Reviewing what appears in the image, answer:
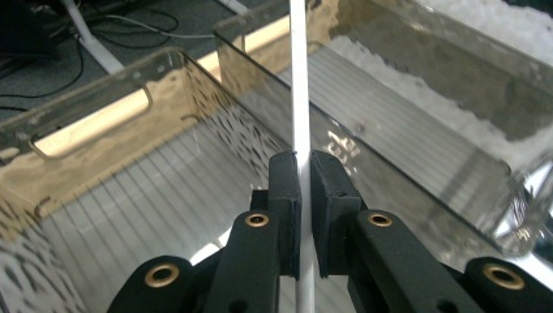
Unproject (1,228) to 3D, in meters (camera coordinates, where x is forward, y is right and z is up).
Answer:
(0.161, -0.157, -0.041)

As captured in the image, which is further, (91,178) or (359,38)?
(359,38)

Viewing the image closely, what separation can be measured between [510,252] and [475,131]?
0.560ft

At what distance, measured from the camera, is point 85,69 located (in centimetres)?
122.8

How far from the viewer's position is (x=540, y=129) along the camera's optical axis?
0.231 meters

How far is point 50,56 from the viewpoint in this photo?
118.9 cm

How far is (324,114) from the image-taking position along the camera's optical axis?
7.42 inches

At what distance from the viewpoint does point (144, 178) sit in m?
0.235

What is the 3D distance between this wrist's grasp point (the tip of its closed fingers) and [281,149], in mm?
71

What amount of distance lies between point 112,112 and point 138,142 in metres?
0.038

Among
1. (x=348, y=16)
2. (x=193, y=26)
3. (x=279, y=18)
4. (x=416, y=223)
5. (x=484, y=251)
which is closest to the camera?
(x=484, y=251)

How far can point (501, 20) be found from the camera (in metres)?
0.360

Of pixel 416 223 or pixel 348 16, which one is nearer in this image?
pixel 416 223

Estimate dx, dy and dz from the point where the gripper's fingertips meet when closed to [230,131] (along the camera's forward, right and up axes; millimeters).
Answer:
(117, -47, 28)

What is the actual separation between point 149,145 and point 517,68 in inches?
13.20

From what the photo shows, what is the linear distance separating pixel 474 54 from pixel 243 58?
19.6 cm

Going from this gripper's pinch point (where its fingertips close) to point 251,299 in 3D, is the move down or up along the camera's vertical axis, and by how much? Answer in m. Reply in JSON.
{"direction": "down", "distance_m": 0.017}

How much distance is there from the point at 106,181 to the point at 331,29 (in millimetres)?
290

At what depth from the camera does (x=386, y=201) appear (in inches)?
7.55

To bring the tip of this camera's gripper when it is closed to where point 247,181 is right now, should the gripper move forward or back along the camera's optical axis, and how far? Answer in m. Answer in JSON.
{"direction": "forward", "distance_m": 0.125}

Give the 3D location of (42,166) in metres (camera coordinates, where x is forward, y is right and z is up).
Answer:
(0.202, -0.169, -0.007)

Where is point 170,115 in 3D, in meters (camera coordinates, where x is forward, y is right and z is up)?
(0.255, -0.096, 0.037)

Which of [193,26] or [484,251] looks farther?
[193,26]

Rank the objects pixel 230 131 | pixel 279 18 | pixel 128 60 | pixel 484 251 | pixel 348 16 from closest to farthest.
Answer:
pixel 484 251
pixel 230 131
pixel 279 18
pixel 348 16
pixel 128 60

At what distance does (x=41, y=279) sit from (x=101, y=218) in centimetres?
5.9

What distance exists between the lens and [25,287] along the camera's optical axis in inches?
5.60

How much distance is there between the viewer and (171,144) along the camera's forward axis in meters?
0.254
